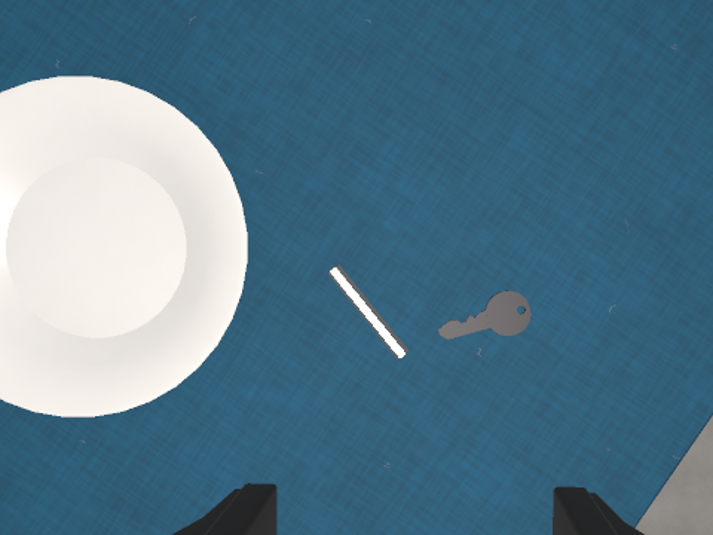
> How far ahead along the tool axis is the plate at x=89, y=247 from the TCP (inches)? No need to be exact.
5 inches.
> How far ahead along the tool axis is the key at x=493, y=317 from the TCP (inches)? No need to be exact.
6 inches.
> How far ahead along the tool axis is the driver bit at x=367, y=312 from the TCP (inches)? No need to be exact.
5 inches.
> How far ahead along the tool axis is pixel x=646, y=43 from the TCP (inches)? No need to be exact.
6 inches.
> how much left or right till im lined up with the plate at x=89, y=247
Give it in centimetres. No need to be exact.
Left: 15 centimetres.
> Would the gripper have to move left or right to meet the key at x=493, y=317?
Right.
